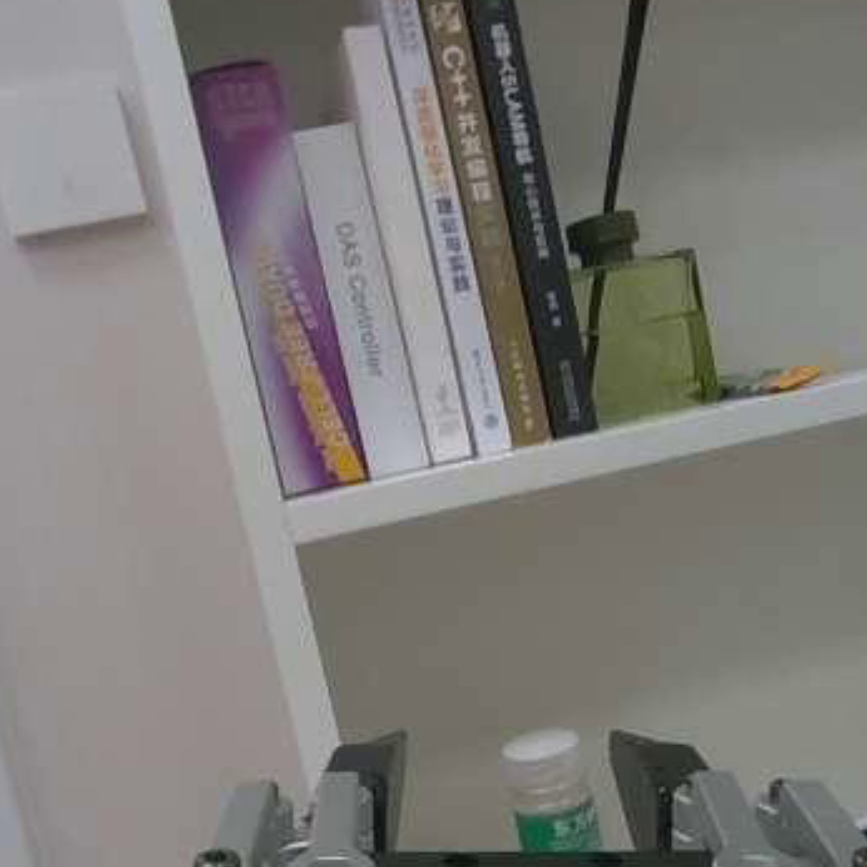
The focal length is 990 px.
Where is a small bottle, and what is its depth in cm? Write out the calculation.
Pixel: (555, 815)
Endpoints: (514, 802), (587, 786)
Size in the image = √((587 - 514)² + (802 - 786)²) = 75 px
Actual size ≈ 3.6 cm
Distance from the camera = focal length × actual size / size in the image = 990 × 3.6 / 75 = 47.5 cm
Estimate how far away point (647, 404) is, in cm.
57.0
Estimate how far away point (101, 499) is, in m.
0.642
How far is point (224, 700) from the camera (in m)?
0.663
